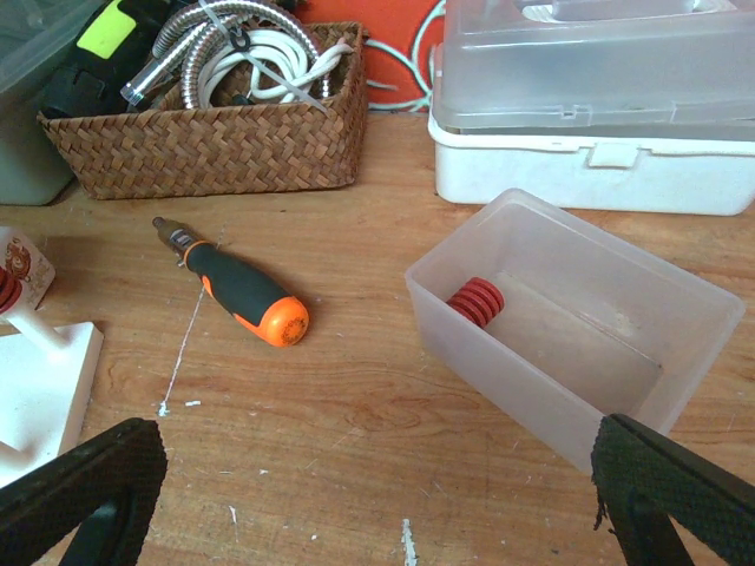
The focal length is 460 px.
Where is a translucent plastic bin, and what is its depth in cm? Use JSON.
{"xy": [606, 329], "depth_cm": 30.4}
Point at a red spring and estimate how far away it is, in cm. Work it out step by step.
Position in the image: (478, 301)
Opposite edges: (463, 287), (493, 317)
Apparent span = √((493 - 463)² + (317 - 287)²) = 42 px
True span ≈ 2.7 cm
Distance from the camera = focal length × true span / apparent span = 460 × 2.7 / 42 = 29.6 cm
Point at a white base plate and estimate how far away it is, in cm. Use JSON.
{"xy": [45, 389], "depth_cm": 29.0}
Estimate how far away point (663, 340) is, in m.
0.276
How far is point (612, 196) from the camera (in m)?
0.366
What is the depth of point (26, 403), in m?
0.285
